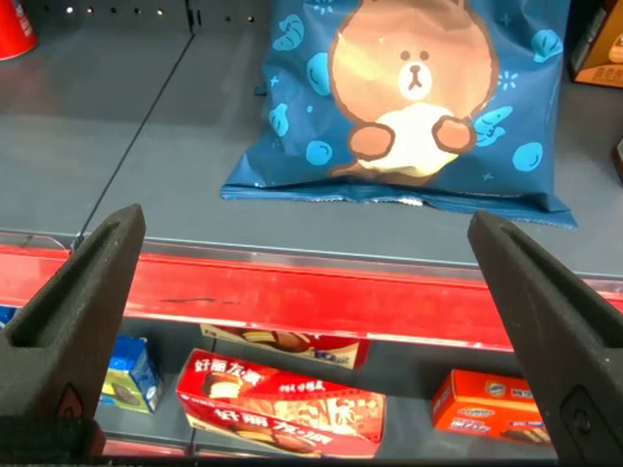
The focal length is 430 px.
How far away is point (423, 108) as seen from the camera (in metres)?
0.209

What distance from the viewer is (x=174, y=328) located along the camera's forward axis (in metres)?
0.608

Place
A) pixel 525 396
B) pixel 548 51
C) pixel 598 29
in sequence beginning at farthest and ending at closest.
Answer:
pixel 525 396 → pixel 598 29 → pixel 548 51

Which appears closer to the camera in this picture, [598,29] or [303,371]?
[598,29]

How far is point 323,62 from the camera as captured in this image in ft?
0.661

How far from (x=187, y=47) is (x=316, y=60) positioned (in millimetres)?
223

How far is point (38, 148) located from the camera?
0.276 metres

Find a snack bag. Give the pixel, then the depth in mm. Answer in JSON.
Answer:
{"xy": [412, 104], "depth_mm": 208}

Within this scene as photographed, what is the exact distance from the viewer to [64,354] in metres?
0.072

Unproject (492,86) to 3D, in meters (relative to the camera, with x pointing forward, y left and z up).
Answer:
(0.210, -0.087, 0.071)

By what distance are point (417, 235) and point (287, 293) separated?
7.9cm

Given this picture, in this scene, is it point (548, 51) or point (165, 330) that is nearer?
point (548, 51)

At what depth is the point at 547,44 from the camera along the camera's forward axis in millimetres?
208

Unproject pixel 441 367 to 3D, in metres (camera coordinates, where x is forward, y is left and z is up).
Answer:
(0.597, -0.179, -0.185)

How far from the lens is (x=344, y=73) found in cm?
20.2

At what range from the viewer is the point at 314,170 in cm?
23.0

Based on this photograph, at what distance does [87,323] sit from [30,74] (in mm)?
354

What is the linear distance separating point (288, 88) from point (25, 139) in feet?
0.654
